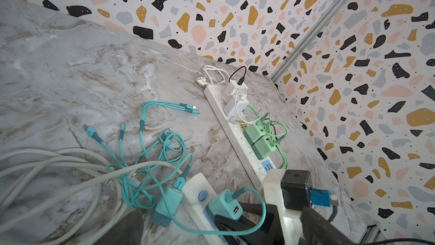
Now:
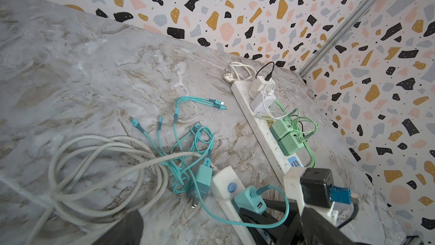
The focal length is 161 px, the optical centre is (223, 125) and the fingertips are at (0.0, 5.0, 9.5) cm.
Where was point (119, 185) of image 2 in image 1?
[67, 207]
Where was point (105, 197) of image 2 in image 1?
[47, 225]
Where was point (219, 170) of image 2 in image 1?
[189, 178]
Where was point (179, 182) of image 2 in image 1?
[146, 196]
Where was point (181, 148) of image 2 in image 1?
[147, 158]
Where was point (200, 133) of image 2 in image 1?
[169, 141]
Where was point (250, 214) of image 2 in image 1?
[225, 221]
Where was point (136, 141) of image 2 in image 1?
[92, 154]
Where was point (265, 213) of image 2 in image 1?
[242, 217]
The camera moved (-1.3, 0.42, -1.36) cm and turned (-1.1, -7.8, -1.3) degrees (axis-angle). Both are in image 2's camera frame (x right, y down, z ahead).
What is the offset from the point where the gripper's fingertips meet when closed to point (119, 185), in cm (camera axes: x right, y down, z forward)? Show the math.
Match in image 1: (67, 207)
Lens distortion: small
With the camera's turn undone = (67, 207) rotated by (1.1, 7.8, 1.3) degrees = (104, 192)
Disparity in x = 104 - 119 = -15 px
Pixels from centre = 104 - 223 = -119 px
Depth = (focal length × move right - pixels from centre × move ahead) / disparity = (161 × (-1.3) - (-119) × (-1.36)) / (-15) = (-209.3 - 161.84) / (-15) = -371.14 / (-15) = 24.7 cm
Right of the camera ≈ -16.0 cm
Down from the camera ≈ 8.5 cm
Offset = (right, down, depth) - fingertips = (-16.0, 8.5, 24.7) - (0.0, 5.0, 9.5) = (-16.0, 3.5, 15.2) cm
Between the fingers? no
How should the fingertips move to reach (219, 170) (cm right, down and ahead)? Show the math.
Match in image 1: (189, 178)
Lens distortion: small
With the camera's turn undone = (189, 178) rotated by (1.1, 7.8, 1.3) degrees = (210, 173)
Disparity in x = 210 - 219 = -9 px, too small to triangulate
Estimated depth ≈ 30.4 cm
Right of the camera ≈ -0.6 cm
Down from the camera ≈ 7.9 cm
Offset = (right, down, depth) - fingertips = (-0.6, 7.9, 30.4) - (0.0, 5.0, 9.5) = (-0.6, 2.9, 20.9) cm
Between the fingers? no
